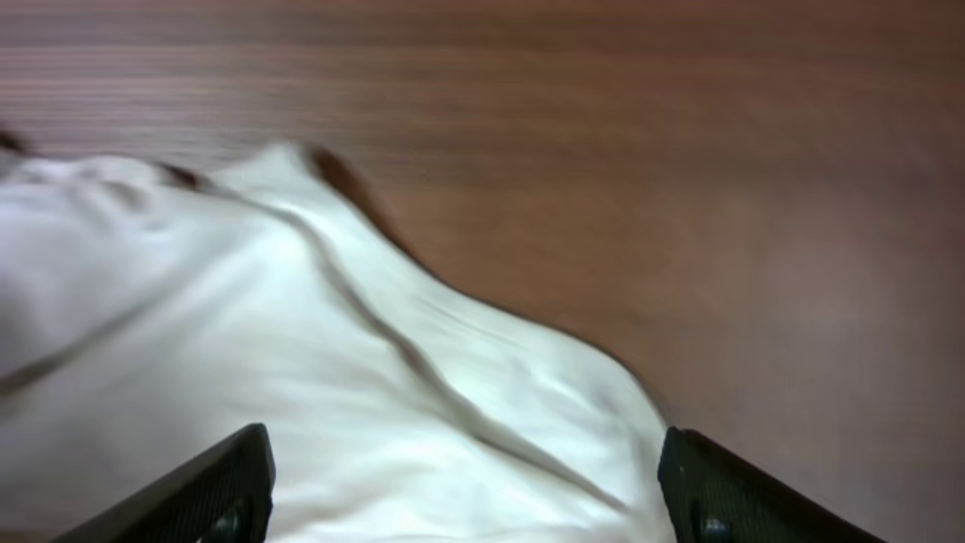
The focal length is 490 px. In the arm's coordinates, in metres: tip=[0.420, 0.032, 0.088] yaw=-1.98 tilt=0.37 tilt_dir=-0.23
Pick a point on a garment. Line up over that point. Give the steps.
Garment: pixel (219, 308)
Spot straight below the gripper: (496, 343)
Offset right in the picture ≈ -0.116 m
Offset up in the picture ≈ 0.011 m
Picture right, in the arm's axes = (cos(yaw), sin(yaw)) = (cos(-1.98), sin(-1.98)) = (-0.398, -0.917)
Picture up, in the arm's axes = (-sin(yaw), cos(yaw)) = (0.917, -0.398)
Move = offset right × picture right + offset up × picture up = -0.116 × (-0.398, -0.917) + 0.011 × (0.917, -0.398) = (0.056, 0.102) m
New position = tip + move = (0.420, 0.032) + (0.056, 0.102) = (0.476, 0.134) m
Distance to move = √(0.056² + 0.102²) = 0.116 m
Lined up already (within 0.02 m)? 0.116 ≥ 0.02, so no
